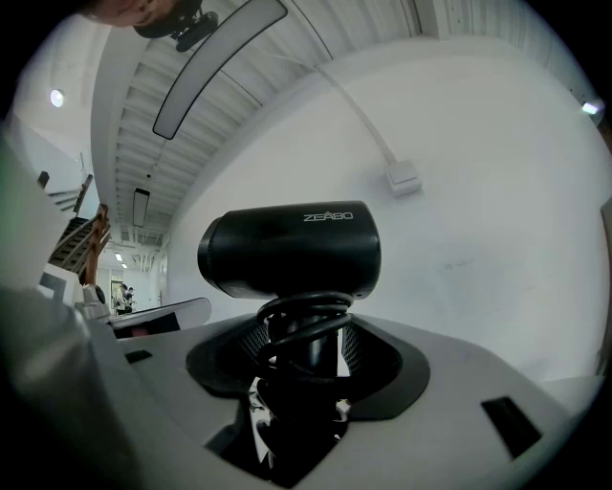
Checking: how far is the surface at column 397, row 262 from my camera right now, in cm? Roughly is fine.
34
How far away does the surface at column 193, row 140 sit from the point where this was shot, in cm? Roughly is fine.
110
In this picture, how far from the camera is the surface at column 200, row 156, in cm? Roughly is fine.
135
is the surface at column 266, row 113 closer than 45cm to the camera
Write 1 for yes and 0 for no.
0
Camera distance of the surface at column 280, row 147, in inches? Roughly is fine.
27
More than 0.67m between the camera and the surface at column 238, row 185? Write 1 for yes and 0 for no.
1
